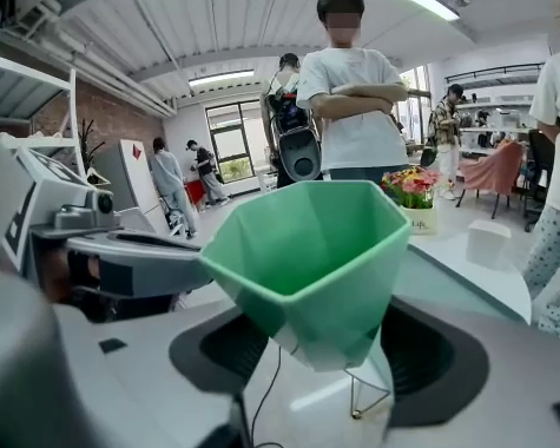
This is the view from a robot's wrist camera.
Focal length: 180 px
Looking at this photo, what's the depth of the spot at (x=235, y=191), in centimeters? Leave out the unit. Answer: 432.6
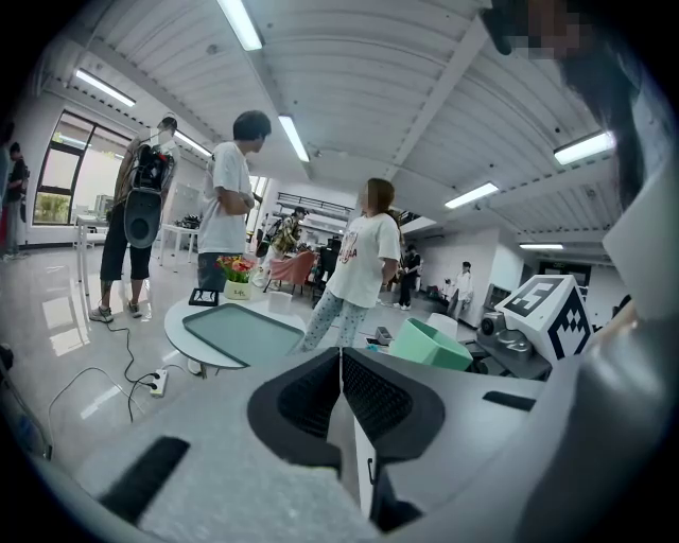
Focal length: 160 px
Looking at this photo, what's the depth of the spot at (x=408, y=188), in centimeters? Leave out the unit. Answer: 322.1
